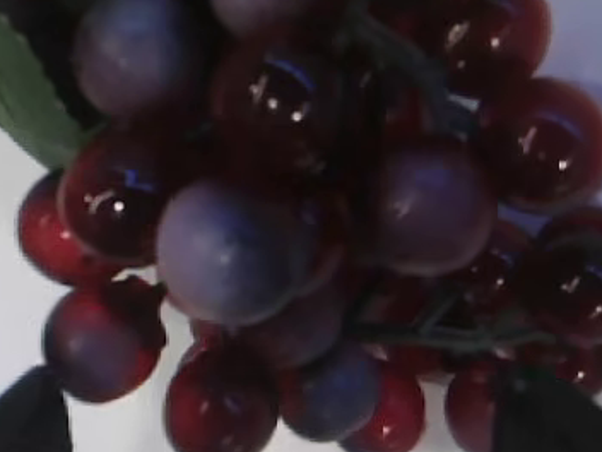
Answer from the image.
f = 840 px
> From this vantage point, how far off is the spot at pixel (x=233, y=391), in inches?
5.1 inches.
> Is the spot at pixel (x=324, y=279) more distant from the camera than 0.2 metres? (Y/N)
N.
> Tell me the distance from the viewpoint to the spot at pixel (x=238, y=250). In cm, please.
9.6 centimetres.
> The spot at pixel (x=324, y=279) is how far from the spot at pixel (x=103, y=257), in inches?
1.2 inches.
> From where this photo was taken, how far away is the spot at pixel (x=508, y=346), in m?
0.154 metres.
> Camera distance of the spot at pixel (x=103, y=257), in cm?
11.3 centimetres.
